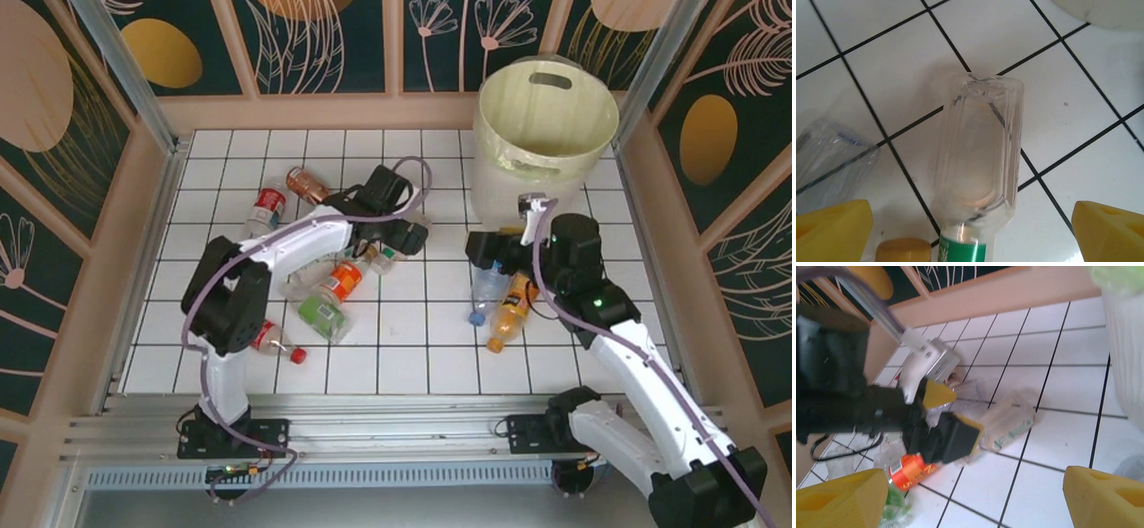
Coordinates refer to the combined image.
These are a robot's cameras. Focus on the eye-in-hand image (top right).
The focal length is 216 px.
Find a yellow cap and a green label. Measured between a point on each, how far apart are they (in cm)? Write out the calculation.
Yellow cap: pixel (903, 250), depth ~ 14.7 cm
Green label: pixel (962, 251), depth ~ 13.7 cm
Gap across the image ~ 4.1 cm
Depth gap = 14.7 - 13.7 = 1.0 cm
Total distance = sqrt(gap across the image**2 + depth gap**2) = sqrt(4.1**2 + 1.0**2) = 4.2 cm
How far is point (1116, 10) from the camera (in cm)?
21.3
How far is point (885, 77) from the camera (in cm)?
20.9
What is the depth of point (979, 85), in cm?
20.9
